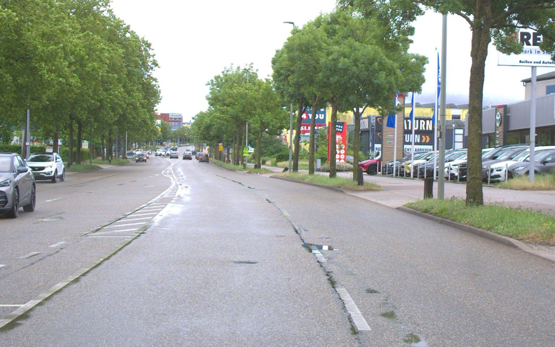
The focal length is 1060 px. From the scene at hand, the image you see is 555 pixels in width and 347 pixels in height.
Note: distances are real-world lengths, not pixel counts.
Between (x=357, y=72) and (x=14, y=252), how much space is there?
25592 mm

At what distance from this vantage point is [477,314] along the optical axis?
35.1 ft

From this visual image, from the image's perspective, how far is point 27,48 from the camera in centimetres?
5505

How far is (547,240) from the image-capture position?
17.6m

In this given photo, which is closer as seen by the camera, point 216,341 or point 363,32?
point 216,341

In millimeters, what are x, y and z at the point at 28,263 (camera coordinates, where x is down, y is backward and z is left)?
(1311, -15654, 3655)

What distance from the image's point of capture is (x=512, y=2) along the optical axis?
24.7 meters

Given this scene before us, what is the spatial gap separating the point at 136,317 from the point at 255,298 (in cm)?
176

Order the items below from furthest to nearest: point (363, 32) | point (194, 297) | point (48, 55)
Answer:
1. point (48, 55)
2. point (363, 32)
3. point (194, 297)

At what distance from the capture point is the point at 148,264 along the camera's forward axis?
15427 millimetres

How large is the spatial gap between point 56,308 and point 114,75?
65.3 metres

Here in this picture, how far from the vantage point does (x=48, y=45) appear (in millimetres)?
54521

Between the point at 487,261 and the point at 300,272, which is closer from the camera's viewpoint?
the point at 300,272

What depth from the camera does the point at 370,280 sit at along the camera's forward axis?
13.6 m

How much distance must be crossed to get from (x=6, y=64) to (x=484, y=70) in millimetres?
35283

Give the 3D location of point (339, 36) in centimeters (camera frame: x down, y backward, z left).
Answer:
(-654, -5099, -299)

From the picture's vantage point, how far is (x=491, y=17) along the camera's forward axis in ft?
79.5

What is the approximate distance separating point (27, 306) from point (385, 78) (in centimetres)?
3146

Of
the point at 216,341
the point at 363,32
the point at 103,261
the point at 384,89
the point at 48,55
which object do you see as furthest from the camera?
the point at 48,55

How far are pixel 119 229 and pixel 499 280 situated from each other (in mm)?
10588

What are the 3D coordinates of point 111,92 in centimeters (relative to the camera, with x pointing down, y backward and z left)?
(-578, -7603, 1185)

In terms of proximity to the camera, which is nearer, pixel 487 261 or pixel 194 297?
pixel 194 297

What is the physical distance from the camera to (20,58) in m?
56.0
